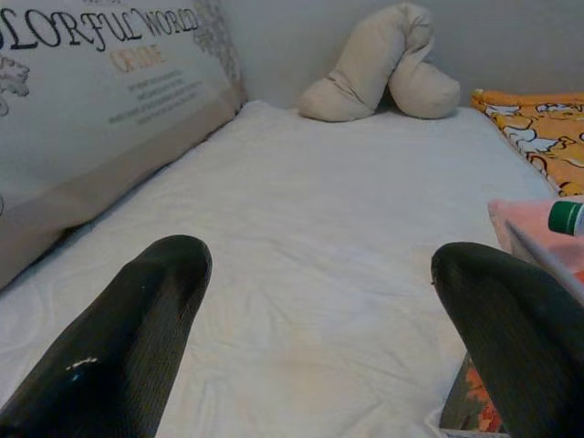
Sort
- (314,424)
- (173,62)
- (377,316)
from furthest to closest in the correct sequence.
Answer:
(173,62), (377,316), (314,424)

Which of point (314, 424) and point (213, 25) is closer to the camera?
point (314, 424)

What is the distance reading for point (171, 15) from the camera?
0.908m

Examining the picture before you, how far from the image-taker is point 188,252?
0.299 ft

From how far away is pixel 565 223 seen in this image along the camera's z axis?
0.980 feet

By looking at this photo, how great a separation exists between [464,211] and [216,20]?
937mm

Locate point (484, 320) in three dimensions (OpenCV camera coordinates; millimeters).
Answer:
(42, 22, 80)

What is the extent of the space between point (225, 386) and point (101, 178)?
1.482 ft

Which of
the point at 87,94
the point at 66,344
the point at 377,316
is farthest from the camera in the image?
the point at 87,94

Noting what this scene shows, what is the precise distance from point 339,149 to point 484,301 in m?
0.812

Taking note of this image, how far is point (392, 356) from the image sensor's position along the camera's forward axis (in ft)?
1.211

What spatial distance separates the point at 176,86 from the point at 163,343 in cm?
89.2

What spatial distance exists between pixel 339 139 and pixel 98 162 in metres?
0.548

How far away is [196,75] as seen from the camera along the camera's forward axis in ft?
3.120

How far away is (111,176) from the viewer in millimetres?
661

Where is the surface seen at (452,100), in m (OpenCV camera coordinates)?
(0.433, -0.321, 0.999)

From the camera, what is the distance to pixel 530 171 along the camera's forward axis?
726 mm

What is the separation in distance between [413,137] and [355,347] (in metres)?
0.667

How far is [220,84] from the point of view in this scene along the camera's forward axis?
1.059m

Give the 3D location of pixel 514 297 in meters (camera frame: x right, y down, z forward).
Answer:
(0.042, 0.015, 0.069)

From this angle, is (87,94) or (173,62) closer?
(87,94)

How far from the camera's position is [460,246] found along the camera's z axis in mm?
92

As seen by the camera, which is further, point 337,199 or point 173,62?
point 173,62
